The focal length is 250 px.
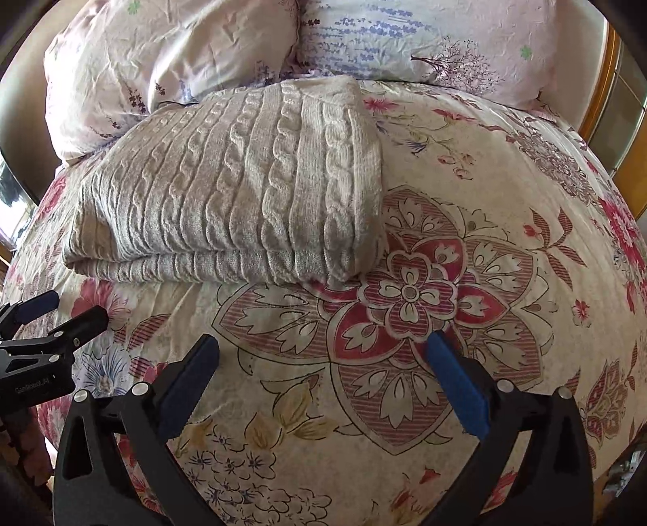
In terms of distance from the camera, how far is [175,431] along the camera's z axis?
6.0 centimetres

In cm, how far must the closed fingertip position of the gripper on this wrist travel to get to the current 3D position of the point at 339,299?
1.9

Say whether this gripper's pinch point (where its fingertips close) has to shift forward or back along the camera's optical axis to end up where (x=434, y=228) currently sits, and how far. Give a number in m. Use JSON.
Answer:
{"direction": "forward", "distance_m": 0.025}

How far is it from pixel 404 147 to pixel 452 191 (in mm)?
64

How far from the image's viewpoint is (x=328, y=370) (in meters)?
0.114

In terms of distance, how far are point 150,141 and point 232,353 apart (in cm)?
16.4

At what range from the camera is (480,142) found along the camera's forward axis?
8.06 inches

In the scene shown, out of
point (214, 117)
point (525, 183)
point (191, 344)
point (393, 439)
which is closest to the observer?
point (393, 439)

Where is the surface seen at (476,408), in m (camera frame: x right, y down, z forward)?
(0.051, 0.049, 0.061)

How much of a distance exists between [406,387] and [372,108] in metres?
0.275

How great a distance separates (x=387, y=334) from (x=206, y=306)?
0.319ft

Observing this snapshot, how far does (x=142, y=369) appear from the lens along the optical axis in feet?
0.337

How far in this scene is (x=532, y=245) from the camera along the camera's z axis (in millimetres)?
140

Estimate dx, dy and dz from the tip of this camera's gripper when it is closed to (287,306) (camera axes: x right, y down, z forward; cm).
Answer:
(-2.0, -1.3, 0.2)

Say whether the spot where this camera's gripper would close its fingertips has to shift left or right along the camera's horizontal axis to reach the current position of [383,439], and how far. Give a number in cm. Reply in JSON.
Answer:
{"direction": "right", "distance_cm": 2.8}

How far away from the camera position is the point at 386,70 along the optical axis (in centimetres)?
26.9

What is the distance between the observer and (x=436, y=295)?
0.130 metres

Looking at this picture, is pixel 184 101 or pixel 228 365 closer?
pixel 228 365

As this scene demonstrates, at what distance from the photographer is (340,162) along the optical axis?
0.110 m

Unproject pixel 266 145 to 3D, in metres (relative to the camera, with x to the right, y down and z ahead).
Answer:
(-0.031, -0.065, 0.124)

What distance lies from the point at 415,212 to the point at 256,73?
0.274 m

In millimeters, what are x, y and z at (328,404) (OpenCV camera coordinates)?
(3, 67, 105)

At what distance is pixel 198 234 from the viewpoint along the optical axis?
0.111 meters

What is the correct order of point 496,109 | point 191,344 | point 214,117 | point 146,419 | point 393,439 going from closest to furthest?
point 146,419
point 393,439
point 191,344
point 214,117
point 496,109

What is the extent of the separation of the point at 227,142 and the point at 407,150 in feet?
0.498

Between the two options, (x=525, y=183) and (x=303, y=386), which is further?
(x=525, y=183)
